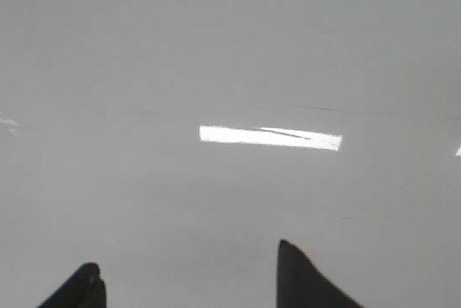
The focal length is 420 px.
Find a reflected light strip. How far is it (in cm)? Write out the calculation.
Pixel: (274, 137)
Opposite edges: (199, 132), (341, 141)
Apparent size = sqrt((341 - 199)^2 + (141 - 132)^2) = 142 px
True size: about 12.9 cm
Distance from the camera = focal length * true size / apparent size = 420 * 12.9 / 142 = 38.2 cm
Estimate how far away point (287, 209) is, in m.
0.390
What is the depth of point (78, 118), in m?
0.413
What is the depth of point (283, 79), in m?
0.387
